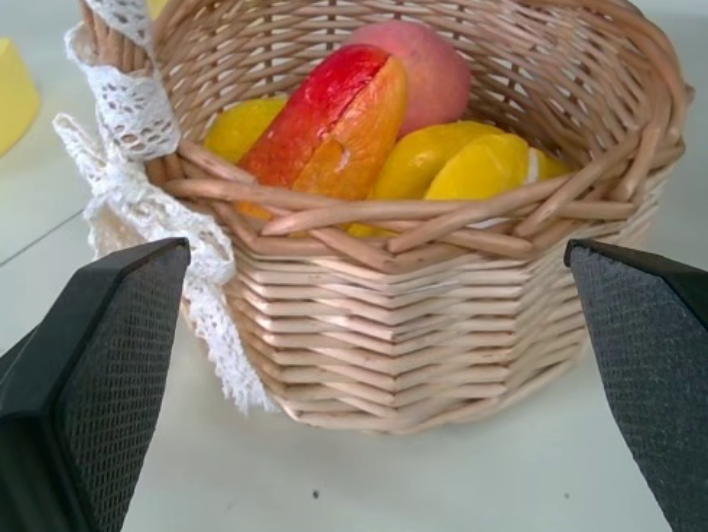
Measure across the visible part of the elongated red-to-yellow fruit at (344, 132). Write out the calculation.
True size ≈ 4.5 cm
Edges: (293, 93), (383, 163)
Apparent size = √((383 − 293)² + (163 − 93)²) = 114 px
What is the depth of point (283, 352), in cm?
18.0
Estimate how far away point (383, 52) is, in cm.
21.9
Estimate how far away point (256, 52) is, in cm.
28.3
